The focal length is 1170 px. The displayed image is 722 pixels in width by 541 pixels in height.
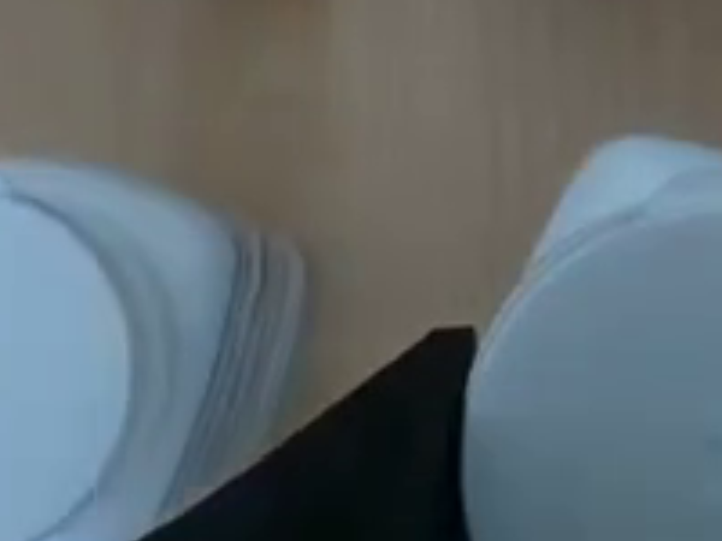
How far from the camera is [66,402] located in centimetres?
13.2

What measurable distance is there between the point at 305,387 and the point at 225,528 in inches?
5.57

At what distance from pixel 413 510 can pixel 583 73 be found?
0.464ft

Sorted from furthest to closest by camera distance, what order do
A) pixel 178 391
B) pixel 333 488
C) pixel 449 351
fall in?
1. pixel 178 391
2. pixel 449 351
3. pixel 333 488

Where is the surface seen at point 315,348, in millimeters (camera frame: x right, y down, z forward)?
(-7, 13, 213)

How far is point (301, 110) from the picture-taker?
215 mm

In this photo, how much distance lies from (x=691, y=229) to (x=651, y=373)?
11mm

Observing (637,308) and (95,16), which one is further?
(95,16)

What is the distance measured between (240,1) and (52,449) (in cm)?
10.9

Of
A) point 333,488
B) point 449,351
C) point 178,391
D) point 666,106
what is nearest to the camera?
point 333,488

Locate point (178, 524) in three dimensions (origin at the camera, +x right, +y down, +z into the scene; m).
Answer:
(-0.010, 0.015, 0.073)

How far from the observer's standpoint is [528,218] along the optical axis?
0.680ft

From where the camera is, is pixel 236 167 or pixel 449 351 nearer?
pixel 449 351

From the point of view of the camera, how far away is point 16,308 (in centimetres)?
13.3

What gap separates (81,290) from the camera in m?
0.132

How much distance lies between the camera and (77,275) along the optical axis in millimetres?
132

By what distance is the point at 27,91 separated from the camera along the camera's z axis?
22.3 cm

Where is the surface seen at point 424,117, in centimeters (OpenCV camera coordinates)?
(1.2, -2.8, 21.1)

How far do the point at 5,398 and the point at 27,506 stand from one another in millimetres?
11

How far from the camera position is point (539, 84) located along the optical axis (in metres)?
0.208

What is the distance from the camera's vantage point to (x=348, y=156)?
213 mm

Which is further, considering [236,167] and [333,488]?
[236,167]

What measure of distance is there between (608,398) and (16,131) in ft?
0.530
